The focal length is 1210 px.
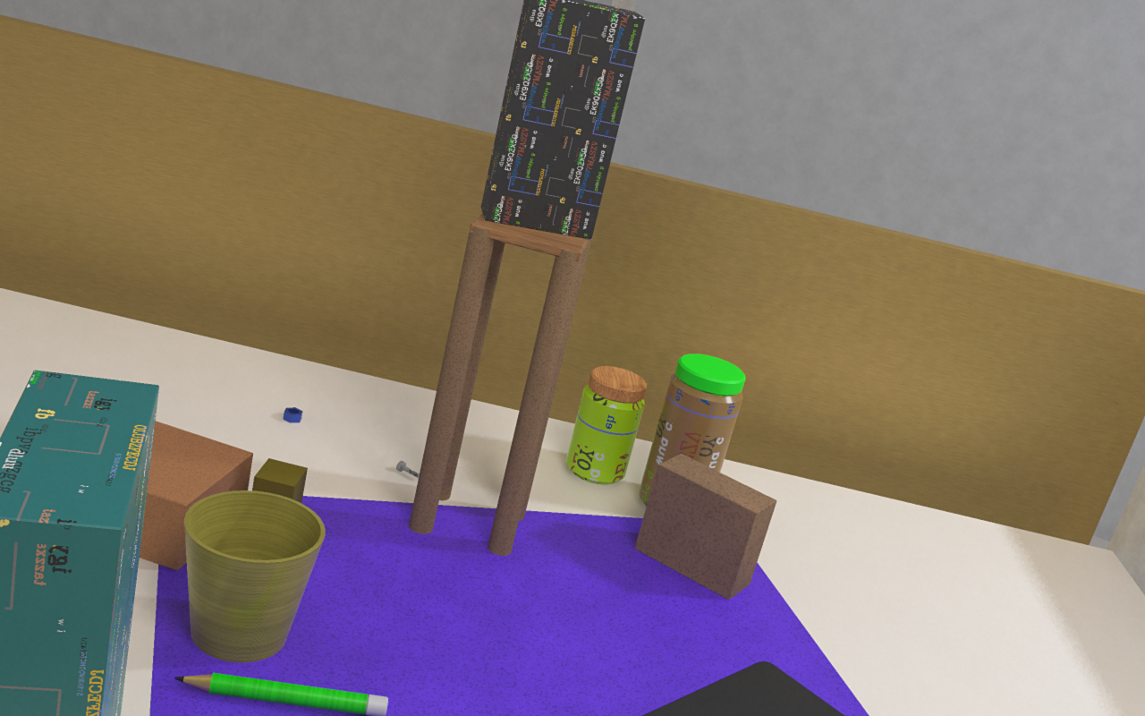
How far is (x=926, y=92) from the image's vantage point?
329.0 centimetres

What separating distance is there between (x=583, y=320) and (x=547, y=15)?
51.0 centimetres

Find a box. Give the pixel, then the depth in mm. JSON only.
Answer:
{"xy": [705, 525], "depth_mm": 1025}

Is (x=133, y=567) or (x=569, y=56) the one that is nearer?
(x=133, y=567)

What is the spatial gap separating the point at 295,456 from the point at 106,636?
0.547 m

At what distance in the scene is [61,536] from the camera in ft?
1.706

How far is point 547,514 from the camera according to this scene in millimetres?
1093

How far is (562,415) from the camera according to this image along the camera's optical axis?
1.390m

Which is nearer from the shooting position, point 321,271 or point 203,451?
point 203,451

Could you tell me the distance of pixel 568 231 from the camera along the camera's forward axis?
37.41 inches

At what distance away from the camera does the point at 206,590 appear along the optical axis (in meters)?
0.780

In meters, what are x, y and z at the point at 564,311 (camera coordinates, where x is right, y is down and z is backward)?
(-0.007, -0.035, -0.934)

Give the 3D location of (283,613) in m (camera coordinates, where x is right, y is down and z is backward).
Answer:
(-0.191, 0.168, -0.800)

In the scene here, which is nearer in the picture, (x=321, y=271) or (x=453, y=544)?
(x=453, y=544)

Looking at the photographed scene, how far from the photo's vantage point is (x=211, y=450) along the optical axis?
0.946 metres

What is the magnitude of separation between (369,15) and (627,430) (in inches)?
117.62

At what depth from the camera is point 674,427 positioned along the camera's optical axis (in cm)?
110.9

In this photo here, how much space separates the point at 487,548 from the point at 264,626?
0.839ft
